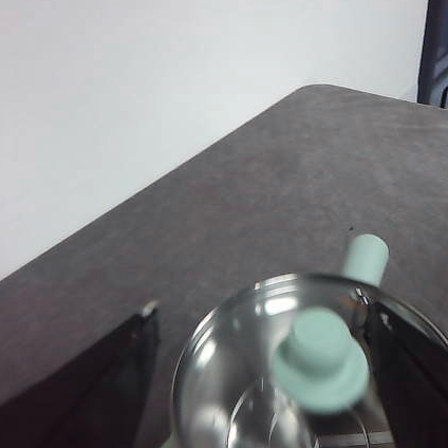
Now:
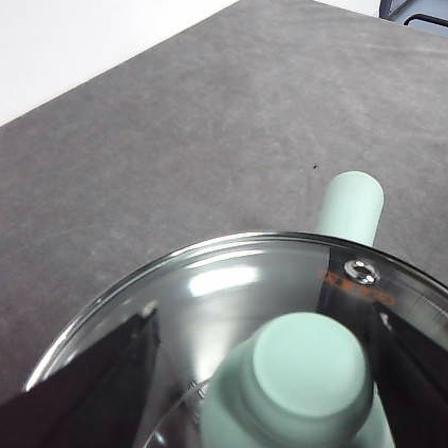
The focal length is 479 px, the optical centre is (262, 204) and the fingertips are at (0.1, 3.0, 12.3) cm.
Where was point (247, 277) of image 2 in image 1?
[295, 303]
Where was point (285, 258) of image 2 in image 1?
[318, 290]
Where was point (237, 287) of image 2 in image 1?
[289, 309]
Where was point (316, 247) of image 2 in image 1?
[335, 283]
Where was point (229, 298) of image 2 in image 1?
[285, 315]
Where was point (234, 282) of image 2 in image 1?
[287, 307]
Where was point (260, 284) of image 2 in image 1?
[303, 306]
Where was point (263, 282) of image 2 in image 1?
[305, 304]
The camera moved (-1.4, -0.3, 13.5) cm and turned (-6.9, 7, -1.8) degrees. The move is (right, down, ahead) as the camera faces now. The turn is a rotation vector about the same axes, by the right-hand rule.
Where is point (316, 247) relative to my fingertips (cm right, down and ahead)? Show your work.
In image 1: (335, 283)
Lens distortion: small
With the camera's turn undone = (335, 283) rotated by (6.9, -7, 1.8) degrees = (274, 225)
Parallax in x = 274 - 316 = -42 px
Pixels from centre = 274 - 262 = 12 px
Depth = (focal length × move right - pixels from centre × move ahead) / parallax = (479 × (-1.4) - 12 × 13.5) / (-42) = (-670.6 - 162) / (-42) = -832.6 / (-42) = 19.8 cm
Right of the camera = (x - centre x) × depth / focal length = (316 - 262) × 19.8 / 479 = 2.2 cm
Down from the camera = (y - centre y) × depth / focal length = (247 - 204) × 19.8 / 479 = 1.8 cm
From the fingertips = (right, down, depth) - fingertips = (2.2, 1.8, 19.8) - (0.1, 3.0, 12.3) = (2.1, -1.2, 7.5) cm
Would the fingertips close on that exact spot? no
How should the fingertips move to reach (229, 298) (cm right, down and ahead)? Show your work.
In image 1: (285, 315)
Lens distortion: small
With the camera's turn undone = (285, 315) rotated by (6.9, -7, 1.8) degrees = (224, 255)
Parallax in y = 255 - 298 = -43 px
Pixels from centre = 255 - 204 = 51 px
Depth = (focal length × move down - pixels from centre × move ahead) / parallax = (479 × (-0.3) - 51 × 13.5) / (-43) = (-143.7 - 688.5) / (-43) = -832.2 / (-43) = 19.4 cm
Right of the camera = (x - centre x) × depth / focal length = (229 - 262) × 19.4 / 479 = -1.3 cm
Down from the camera = (y - centre y) × depth / focal length = (298 - 204) × 19.4 / 479 = 3.8 cm
From the fingertips = (right, down, depth) - fingertips = (-1.3, 3.8, 19.4) - (0.1, 3.0, 12.3) = (-1.4, 0.8, 7.1) cm
Would the fingertips close on that exact spot? no
